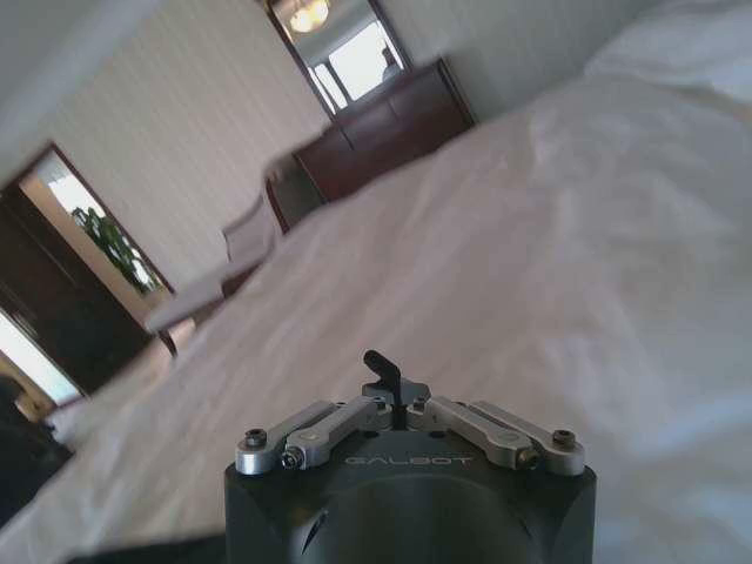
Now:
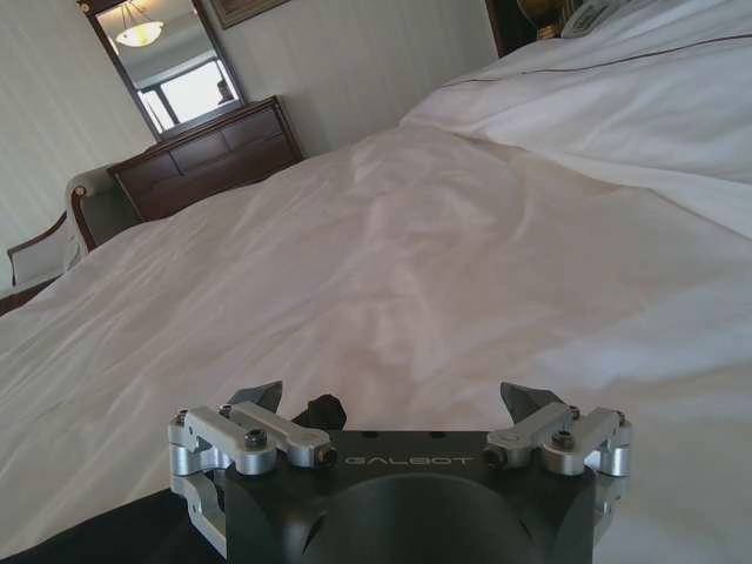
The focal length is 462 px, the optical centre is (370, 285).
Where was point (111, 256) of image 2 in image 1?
[301, 244]
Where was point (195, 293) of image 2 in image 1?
[379, 298]
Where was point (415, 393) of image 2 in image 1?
[633, 474]
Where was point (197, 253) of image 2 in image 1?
[377, 248]
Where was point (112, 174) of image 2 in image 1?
[295, 157]
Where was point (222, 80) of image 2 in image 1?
[386, 47]
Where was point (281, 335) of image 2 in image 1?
[468, 362]
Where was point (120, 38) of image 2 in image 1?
[293, 22]
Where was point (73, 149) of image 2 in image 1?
[263, 138]
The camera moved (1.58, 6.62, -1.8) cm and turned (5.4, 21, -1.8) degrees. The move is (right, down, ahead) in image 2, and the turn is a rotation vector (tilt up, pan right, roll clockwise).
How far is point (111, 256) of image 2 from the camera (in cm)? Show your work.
In image 1: (301, 244)
Lens distortion: small
Without the rotation = (301, 244) rotated by (-5.4, -21, 1.8) degrees = (110, 280)
Shift in y = 280 - 256 = 24 px
Pixels from centre = 280 - 285 = -5 px
Depth = (focal length × move down - pixels from centre × move ahead) / shift = (462 × 6.62 - (-5) × (-1.8)) / 24 = (3058.44 - 9) / 24 = 3049.44 / 24 = 127.1 cm
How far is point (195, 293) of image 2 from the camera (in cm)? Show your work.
In image 1: (379, 298)
Lens distortion: small
Without the rotation = (379, 298) rotated by (-5.4, -21, 1.8) degrees = (201, 342)
Shift in y = 342 - 293 = 49 px
Pixels from centre = 342 - 285 = 57 px
Depth = (focal length × move down - pixels from centre × move ahead) / shift = (462 × 6.62 - 57 × (-1.8)) / 49 = (3058.44 - (-102.6)) / 49 = 3161.04 / 49 = 64.5 cm
